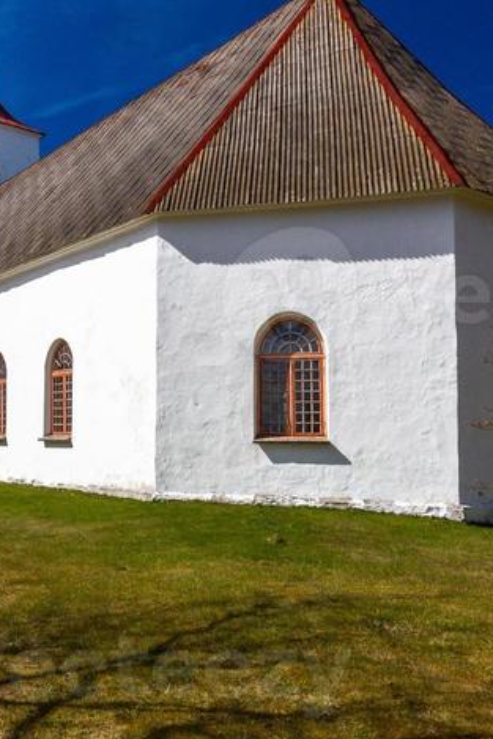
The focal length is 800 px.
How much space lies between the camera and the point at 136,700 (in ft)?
15.9

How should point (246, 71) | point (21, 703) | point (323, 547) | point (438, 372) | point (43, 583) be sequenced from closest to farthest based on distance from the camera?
point (21, 703) → point (43, 583) → point (323, 547) → point (438, 372) → point (246, 71)

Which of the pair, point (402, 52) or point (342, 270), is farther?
point (402, 52)

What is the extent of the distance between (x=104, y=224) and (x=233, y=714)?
12.6 metres

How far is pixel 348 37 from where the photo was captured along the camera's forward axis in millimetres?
16284

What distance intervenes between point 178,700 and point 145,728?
1.40 feet

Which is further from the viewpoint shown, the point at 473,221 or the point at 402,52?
the point at 402,52

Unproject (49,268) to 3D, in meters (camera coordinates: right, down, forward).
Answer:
(-4.55, -2.34, 17.89)

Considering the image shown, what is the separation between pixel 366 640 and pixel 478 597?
6.83 feet

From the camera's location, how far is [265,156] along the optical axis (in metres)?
14.6

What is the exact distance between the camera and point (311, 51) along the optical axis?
16.4 meters

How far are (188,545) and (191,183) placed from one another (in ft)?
24.2

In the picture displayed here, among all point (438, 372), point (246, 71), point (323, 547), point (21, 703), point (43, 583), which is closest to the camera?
point (21, 703)

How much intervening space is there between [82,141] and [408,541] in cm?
1707

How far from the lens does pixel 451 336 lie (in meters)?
13.2

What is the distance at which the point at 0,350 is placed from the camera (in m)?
20.1

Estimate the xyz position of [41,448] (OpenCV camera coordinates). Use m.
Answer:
(-4.71, 1.78, 18.03)

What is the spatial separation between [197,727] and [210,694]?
18.8 inches

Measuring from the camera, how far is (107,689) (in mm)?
4973

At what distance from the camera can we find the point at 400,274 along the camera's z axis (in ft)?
44.4

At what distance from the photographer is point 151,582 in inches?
311

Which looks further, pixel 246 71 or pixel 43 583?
pixel 246 71

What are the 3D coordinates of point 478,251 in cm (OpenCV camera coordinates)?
(380, -200, 1373)
